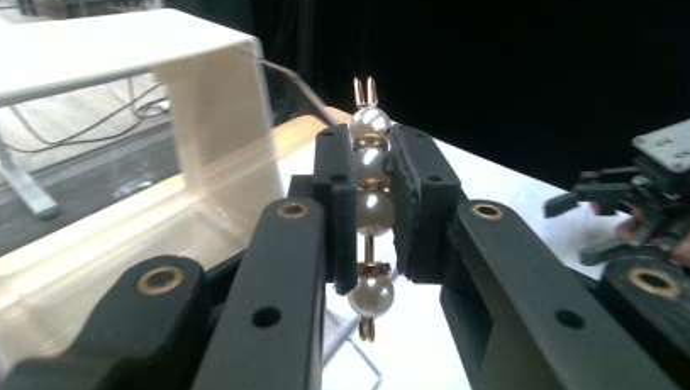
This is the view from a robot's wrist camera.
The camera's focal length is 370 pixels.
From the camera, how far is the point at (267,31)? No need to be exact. 188 cm.
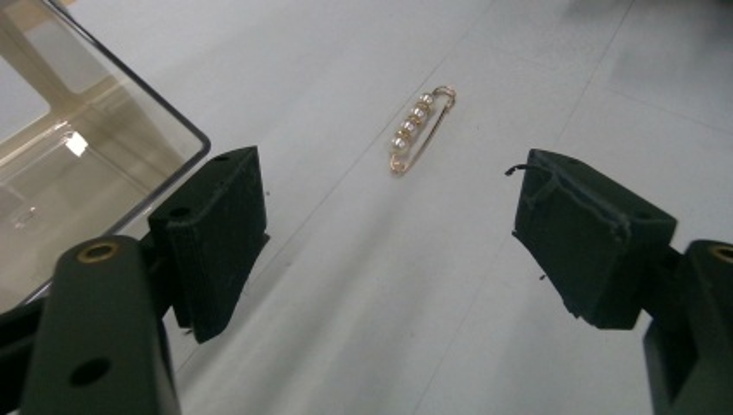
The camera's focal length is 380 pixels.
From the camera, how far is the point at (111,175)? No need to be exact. 22 cm.
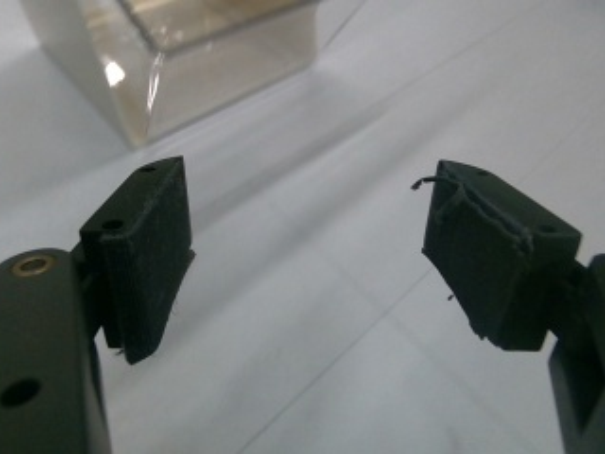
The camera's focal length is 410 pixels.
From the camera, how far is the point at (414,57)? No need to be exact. 29 cm.
